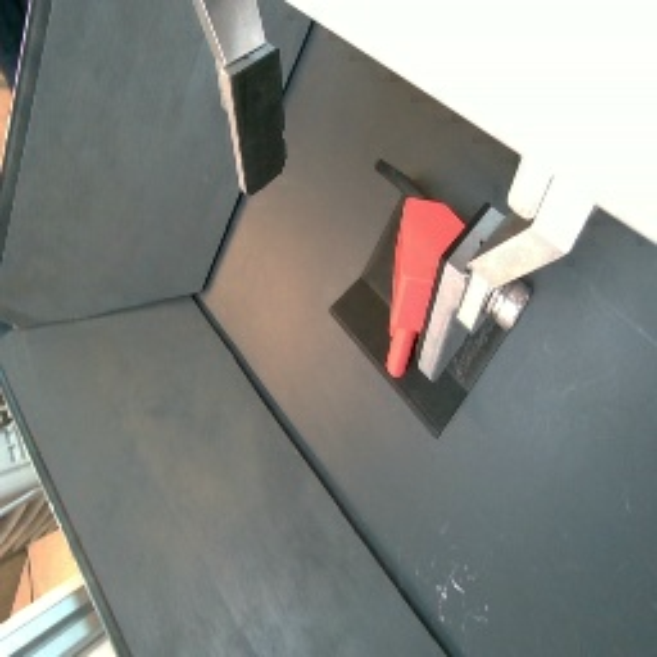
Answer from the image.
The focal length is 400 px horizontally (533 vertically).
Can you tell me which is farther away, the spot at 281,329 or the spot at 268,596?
the spot at 281,329
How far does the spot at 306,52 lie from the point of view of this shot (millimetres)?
385 mm
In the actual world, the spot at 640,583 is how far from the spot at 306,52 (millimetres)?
423 mm
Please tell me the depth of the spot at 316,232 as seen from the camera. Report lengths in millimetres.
393 mm
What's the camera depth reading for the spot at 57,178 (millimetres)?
406 mm
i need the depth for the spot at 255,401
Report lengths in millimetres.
430 mm
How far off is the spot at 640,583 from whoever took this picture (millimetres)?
278 mm
